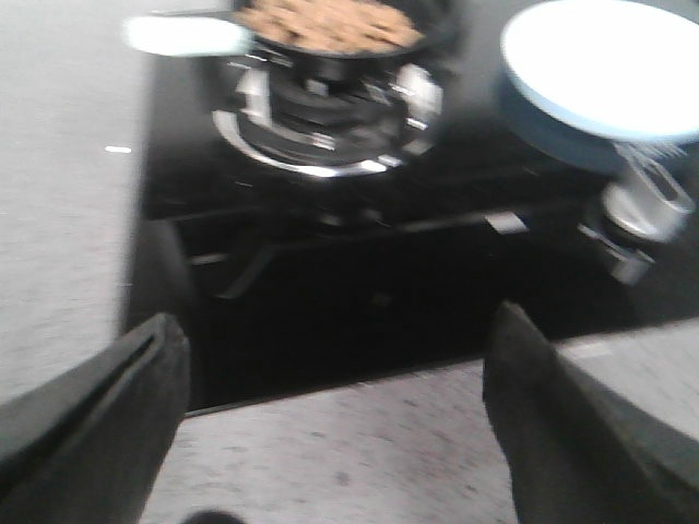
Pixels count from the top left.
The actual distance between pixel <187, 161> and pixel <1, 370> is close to 0.173 meters.
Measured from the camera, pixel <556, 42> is 0.463 meters away.
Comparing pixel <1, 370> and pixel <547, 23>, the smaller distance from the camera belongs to pixel <1, 370>.
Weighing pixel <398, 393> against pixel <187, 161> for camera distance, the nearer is pixel <398, 393>.
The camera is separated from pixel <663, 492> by 0.064 meters.
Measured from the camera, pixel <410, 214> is 0.349 meters away.
